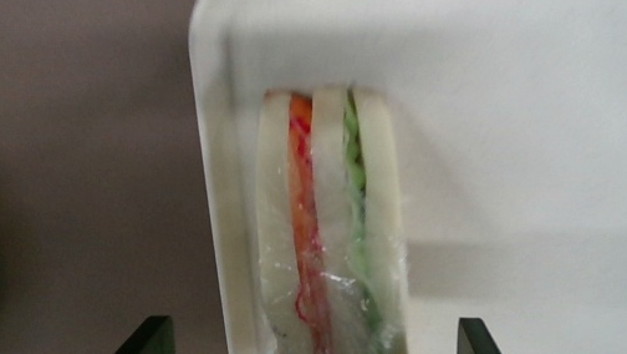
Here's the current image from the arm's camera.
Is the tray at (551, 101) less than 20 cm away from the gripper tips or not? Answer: Yes.
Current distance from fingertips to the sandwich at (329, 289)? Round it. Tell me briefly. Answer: My estimate: 2 cm.
